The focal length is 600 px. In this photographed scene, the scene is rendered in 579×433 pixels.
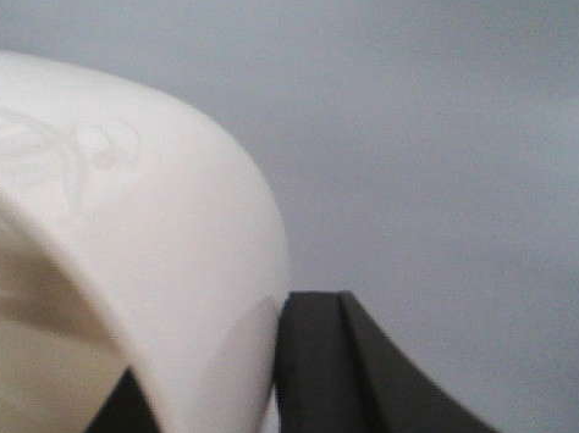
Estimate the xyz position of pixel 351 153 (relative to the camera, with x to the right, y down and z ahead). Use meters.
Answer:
(0.137, -0.142, 1.350)

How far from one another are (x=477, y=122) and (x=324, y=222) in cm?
43.1

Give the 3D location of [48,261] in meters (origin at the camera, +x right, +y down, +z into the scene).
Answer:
(-0.063, 0.012, 0.156)

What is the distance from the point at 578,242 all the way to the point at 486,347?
286 millimetres

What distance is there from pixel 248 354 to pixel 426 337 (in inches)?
41.58

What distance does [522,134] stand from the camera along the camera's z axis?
135.4cm

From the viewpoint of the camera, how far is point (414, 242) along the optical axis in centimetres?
120.5

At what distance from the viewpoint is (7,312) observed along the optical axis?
0.158m

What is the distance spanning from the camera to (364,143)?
53.66 inches

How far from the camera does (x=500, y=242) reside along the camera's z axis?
121.7 centimetres

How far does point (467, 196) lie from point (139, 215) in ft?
4.050

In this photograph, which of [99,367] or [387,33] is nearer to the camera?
[99,367]

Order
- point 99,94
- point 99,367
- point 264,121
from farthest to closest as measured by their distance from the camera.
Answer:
point 264,121 > point 99,367 > point 99,94

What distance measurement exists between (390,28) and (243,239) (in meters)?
1.582

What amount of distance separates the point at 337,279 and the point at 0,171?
1.104 m

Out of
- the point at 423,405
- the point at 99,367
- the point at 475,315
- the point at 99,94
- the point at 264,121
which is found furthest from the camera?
the point at 264,121

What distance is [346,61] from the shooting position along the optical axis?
152.7 cm

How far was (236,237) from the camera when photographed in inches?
4.31

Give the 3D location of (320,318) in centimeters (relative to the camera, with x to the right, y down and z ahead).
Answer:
(0.6, 1.9, 11.2)

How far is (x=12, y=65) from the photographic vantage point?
4.91 inches

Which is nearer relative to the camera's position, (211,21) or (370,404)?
(370,404)

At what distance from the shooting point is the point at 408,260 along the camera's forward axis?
3.885 feet

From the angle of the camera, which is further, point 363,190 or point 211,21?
point 211,21
